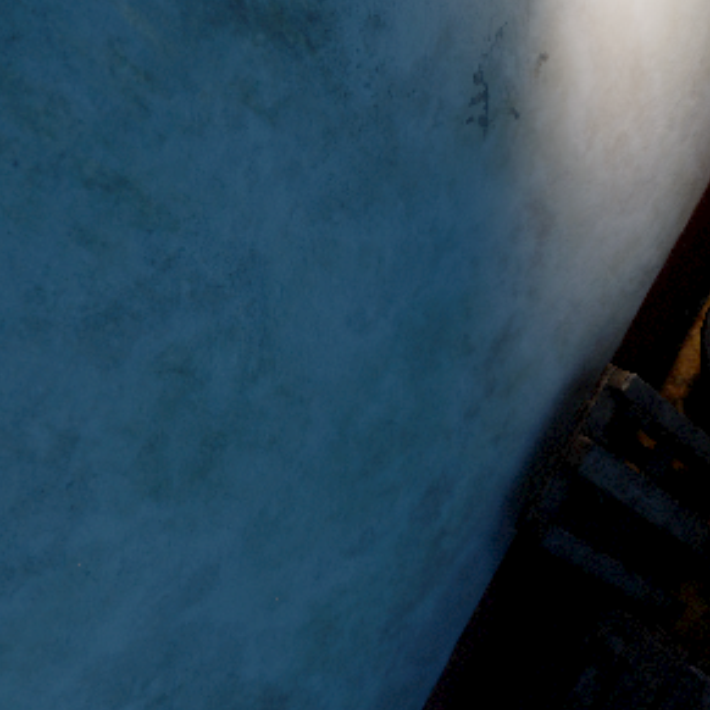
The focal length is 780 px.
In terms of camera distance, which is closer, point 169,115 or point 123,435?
point 169,115

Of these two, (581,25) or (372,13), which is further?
(581,25)

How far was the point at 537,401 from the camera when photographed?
10.6 ft

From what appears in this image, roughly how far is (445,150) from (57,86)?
114 centimetres

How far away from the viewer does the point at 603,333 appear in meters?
3.45

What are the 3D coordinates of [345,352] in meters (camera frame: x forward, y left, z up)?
(2.19, 0.03, 0.02)

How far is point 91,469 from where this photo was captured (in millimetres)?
1721

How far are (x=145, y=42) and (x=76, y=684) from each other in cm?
150

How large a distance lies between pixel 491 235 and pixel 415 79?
698 millimetres

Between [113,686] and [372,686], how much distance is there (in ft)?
4.38

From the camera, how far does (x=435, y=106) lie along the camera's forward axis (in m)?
2.03

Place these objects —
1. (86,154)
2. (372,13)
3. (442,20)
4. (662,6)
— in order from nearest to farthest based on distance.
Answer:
(86,154) → (372,13) → (442,20) → (662,6)

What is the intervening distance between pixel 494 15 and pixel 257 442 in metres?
1.32

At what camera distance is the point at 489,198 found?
2.39 m

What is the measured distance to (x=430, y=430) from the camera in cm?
270

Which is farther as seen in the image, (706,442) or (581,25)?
(706,442)

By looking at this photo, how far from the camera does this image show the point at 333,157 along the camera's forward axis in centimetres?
184

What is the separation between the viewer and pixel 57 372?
5.10 feet

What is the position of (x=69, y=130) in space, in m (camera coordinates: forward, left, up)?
(1.35, 0.51, 0.41)

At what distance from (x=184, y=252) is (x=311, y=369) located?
58 cm

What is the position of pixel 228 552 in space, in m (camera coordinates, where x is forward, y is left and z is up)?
(2.18, 0.34, -0.51)

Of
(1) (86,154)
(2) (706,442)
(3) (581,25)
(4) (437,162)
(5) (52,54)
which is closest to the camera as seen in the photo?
(5) (52,54)

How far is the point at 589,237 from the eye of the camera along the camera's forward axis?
9.81ft
